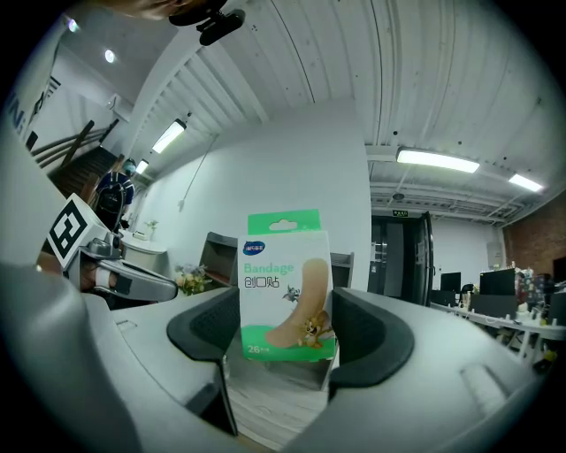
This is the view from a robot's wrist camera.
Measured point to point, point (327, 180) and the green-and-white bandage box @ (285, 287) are 78 cm apart.
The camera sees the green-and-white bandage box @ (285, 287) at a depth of 9 cm.
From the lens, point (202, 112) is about 137 cm away.
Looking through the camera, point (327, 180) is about 75 cm away.
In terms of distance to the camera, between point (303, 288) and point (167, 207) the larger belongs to point (167, 207).
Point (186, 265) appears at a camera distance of 63 cm.
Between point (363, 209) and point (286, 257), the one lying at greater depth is point (363, 209).
